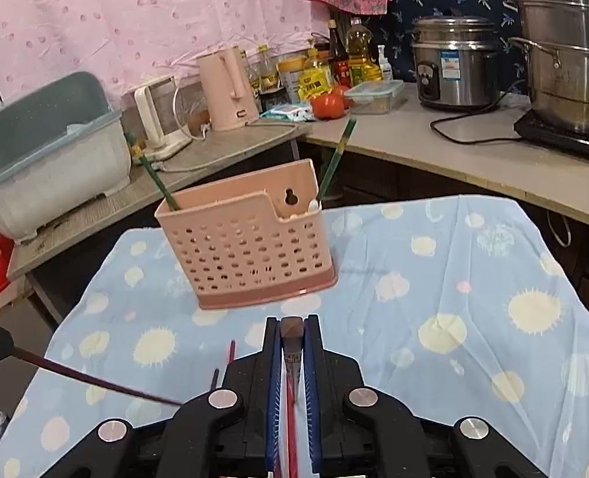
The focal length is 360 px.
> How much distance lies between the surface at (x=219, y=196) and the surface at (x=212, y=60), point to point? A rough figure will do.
roughly 0.67 meters
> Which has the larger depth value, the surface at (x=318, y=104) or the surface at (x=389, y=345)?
the surface at (x=318, y=104)
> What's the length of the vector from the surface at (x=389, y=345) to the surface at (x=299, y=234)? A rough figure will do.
roughly 0.16 meters
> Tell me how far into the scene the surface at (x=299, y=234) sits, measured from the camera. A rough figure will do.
roughly 0.41 meters
